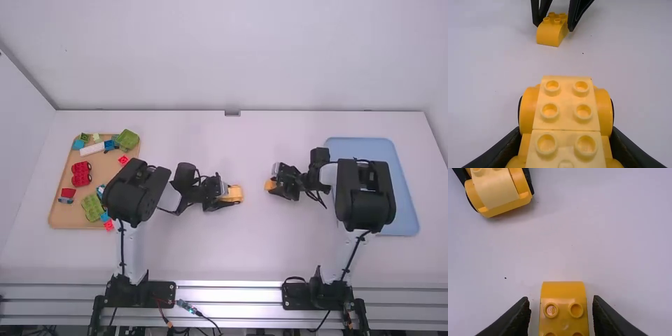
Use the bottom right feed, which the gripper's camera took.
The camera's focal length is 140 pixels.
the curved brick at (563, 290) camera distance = 92 mm.
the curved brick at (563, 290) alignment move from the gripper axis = Right: 1 mm and up: 10 mm.
